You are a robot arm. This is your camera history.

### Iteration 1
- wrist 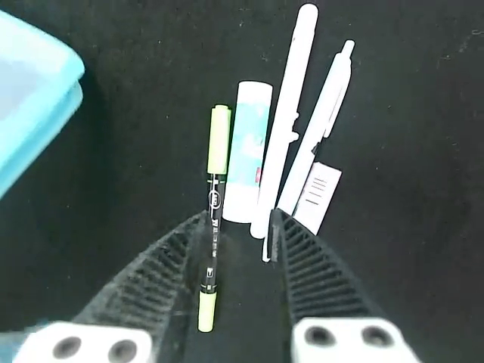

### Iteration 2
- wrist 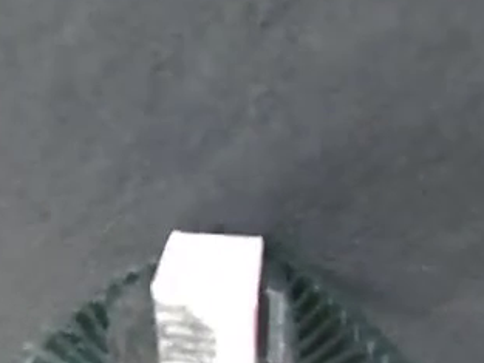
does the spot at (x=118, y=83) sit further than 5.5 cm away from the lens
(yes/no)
Yes
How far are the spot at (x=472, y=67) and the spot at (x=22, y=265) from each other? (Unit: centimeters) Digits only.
8.8
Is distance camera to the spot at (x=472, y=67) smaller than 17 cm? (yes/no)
Yes
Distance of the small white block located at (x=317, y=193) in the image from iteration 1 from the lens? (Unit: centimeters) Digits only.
21.9
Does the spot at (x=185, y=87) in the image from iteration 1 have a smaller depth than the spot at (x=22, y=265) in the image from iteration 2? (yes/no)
No
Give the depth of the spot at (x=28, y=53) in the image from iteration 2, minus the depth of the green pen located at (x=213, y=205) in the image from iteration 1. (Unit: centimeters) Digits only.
-9.6
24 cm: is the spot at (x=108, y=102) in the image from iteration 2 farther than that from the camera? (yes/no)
No
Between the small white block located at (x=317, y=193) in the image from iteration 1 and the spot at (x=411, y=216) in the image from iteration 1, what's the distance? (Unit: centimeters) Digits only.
6.6
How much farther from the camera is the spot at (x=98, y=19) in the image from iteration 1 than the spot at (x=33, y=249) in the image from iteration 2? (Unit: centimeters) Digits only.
7.1
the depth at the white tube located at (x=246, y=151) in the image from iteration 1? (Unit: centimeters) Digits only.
19.9
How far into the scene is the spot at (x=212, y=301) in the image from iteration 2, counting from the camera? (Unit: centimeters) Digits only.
11.2
